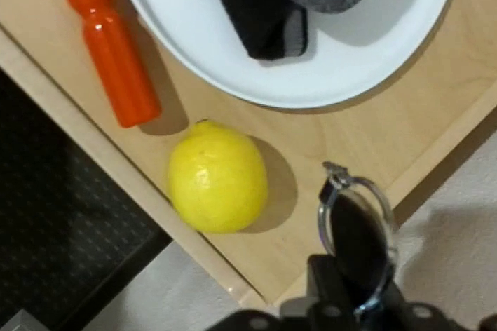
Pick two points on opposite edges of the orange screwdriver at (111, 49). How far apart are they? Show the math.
Real size ≈ 2.8 cm
Edges: (91, 58), (135, 40)
Size in the image = √((135 − 91)² + (58 − 40)²) = 48 px
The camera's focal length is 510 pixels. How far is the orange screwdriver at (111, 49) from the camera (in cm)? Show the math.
Depth = focal length × real size / size in the image = 510 × 2.8 / 48 = 29.8 cm
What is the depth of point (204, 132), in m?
0.33
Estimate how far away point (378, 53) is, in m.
0.39
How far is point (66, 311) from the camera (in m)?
1.11
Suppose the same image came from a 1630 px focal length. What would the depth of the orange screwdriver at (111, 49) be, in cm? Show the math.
Depth = focal length × real size / size in the image = 1630 × 2.8 / 48 = 95.1 cm
